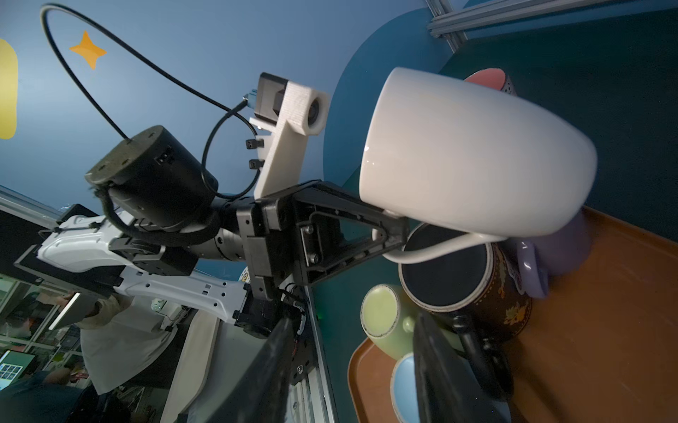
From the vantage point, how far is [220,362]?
69.9 cm

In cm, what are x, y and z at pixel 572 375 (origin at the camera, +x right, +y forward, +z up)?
(21.7, 22.2, -15.5)

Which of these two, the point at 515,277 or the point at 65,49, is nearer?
the point at 515,277

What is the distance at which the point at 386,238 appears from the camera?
0.17 metres

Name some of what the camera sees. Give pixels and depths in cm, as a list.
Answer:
- purple mug (565, 252): 24.0 cm

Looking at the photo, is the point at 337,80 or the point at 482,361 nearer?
the point at 482,361

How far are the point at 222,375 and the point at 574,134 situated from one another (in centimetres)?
84.7

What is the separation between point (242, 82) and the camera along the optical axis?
0.58 meters

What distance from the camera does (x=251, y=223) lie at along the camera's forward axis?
17.6cm

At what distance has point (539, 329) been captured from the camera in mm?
254

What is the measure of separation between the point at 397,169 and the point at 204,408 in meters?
0.84

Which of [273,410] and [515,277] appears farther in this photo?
[515,277]

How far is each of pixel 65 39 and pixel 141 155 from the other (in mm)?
578

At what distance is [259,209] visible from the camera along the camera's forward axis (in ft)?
0.58

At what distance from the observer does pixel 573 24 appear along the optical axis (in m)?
0.43

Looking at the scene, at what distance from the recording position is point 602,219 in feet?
0.86

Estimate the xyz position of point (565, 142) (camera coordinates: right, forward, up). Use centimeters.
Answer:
(11.9, 12.4, 2.7)

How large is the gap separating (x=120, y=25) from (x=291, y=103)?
0.58 meters
